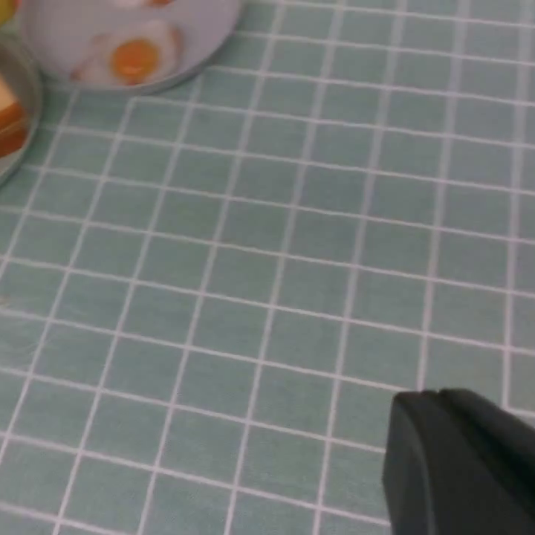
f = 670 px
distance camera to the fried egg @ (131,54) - 55.2 cm
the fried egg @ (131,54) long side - 9.1 cm
